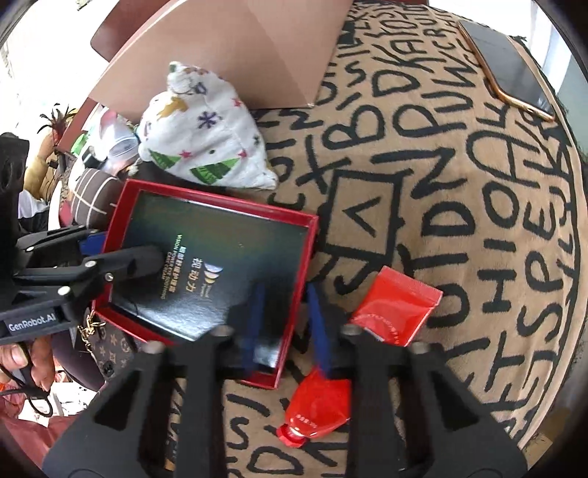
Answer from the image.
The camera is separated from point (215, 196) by 13 cm.
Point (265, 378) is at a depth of 11 cm.
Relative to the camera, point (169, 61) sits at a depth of 12 cm.
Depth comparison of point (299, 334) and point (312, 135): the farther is point (312, 135).
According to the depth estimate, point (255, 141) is 13 cm from the camera.
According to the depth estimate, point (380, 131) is 13 cm from the camera.
